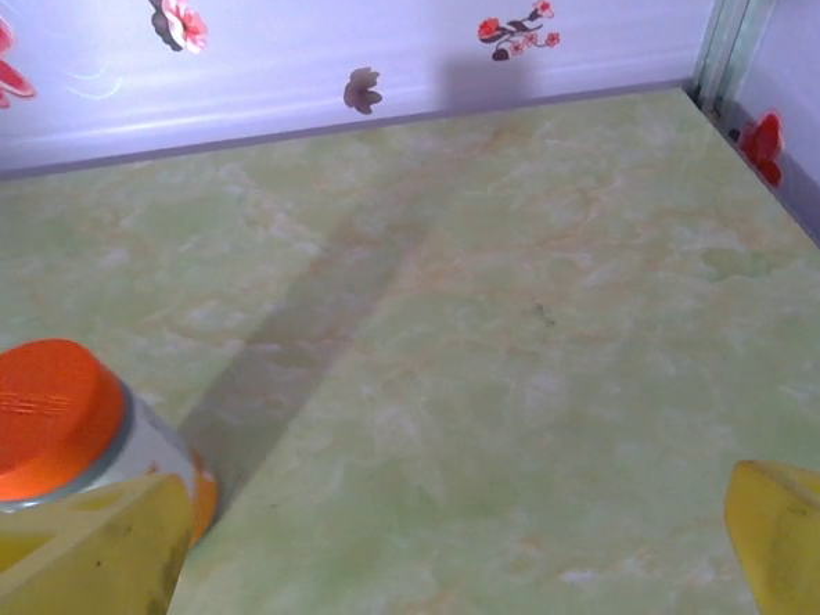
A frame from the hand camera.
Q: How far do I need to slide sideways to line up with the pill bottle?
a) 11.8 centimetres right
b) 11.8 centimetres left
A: b
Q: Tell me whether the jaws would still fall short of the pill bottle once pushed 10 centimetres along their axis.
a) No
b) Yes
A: a
